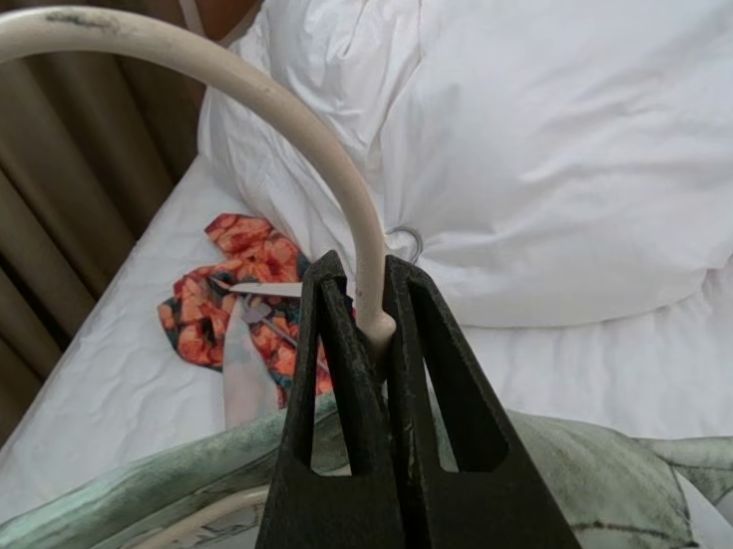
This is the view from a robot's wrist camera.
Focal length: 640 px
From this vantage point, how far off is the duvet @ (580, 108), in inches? 31.1 in
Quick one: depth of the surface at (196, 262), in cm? 112.5 cm
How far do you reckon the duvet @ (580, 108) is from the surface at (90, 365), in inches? 32.1 in
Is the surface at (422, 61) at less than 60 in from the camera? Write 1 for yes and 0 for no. 1
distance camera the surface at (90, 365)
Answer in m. 1.004 m
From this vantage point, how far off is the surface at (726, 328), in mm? 855 mm
